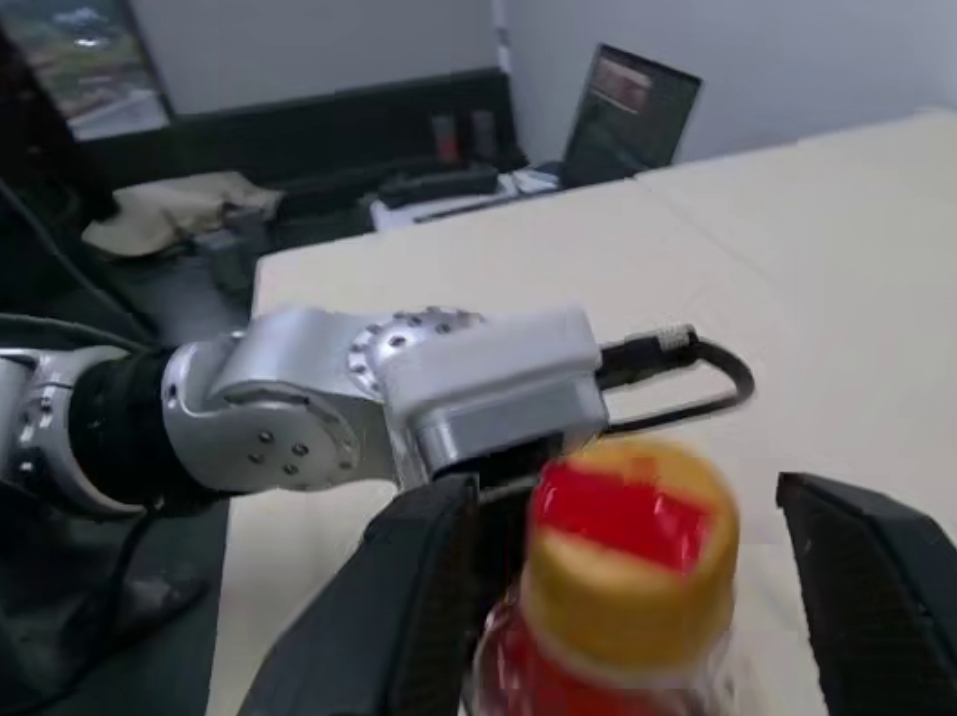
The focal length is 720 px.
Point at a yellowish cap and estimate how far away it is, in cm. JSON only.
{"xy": [628, 583], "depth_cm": 8.8}
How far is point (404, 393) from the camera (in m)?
0.147
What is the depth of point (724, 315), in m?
0.469
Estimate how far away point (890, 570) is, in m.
0.071
